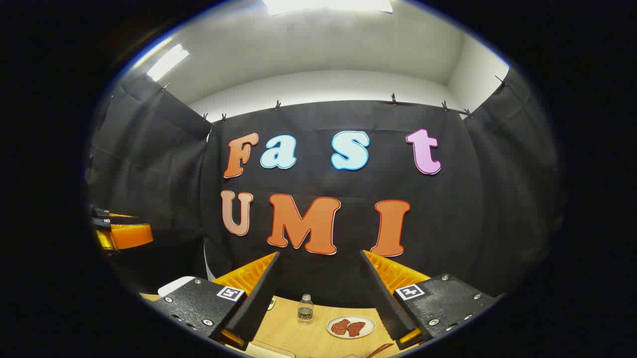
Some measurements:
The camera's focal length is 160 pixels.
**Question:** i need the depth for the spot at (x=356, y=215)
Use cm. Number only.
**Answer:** 67.2

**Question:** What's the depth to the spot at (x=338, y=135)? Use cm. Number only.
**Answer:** 79.1

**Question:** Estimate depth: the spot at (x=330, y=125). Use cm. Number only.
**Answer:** 82.7

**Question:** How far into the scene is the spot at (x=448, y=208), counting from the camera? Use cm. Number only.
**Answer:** 56.6

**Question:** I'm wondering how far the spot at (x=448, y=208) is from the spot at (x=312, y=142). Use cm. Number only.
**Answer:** 79.7

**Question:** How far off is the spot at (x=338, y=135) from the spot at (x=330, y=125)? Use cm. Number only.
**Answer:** 10.1

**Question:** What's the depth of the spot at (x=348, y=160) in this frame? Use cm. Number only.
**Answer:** 74.2

